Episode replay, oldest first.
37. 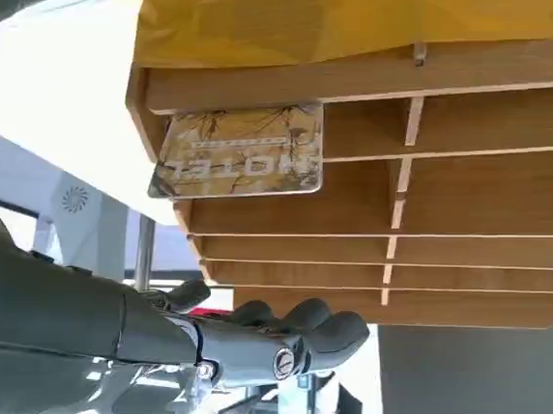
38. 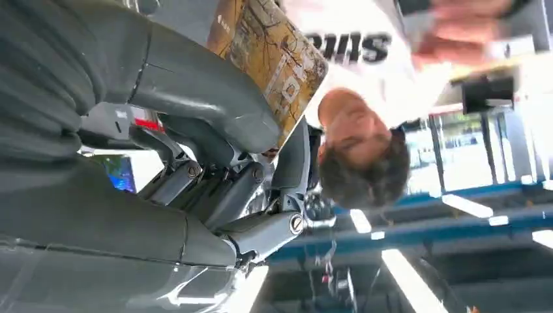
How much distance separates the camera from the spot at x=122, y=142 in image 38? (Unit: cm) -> 124.6
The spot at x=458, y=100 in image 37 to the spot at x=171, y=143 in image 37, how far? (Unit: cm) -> 11.2
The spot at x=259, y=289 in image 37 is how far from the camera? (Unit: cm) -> 26.6
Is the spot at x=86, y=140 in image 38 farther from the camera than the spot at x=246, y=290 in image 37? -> Yep
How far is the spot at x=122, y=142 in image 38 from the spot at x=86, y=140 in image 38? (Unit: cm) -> 14.4
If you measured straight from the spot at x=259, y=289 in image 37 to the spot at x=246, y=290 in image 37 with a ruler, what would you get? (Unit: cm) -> 0.9
